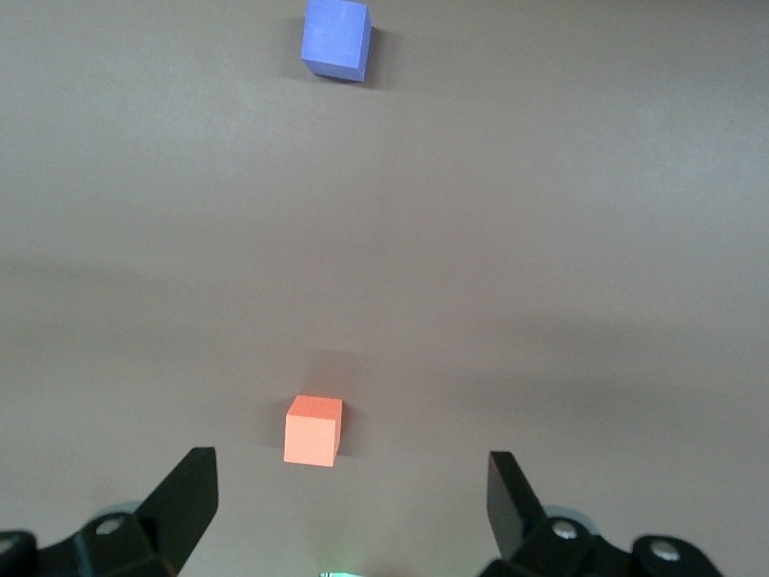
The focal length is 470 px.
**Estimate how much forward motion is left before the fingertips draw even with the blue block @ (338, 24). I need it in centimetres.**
33.2 centimetres

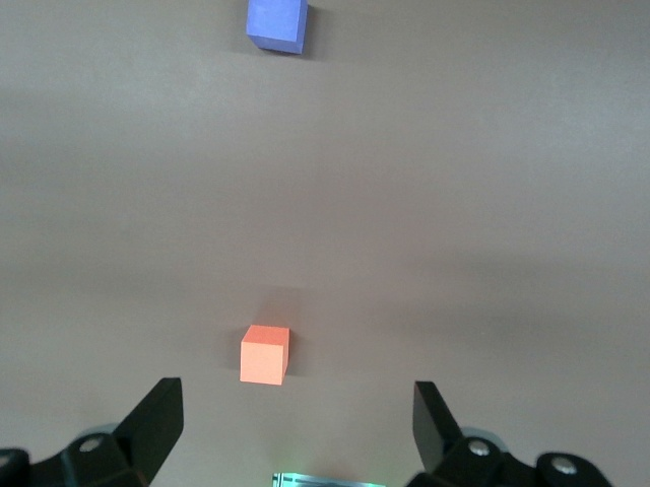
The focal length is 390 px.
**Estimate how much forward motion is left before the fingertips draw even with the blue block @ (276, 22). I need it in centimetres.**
32.0 centimetres

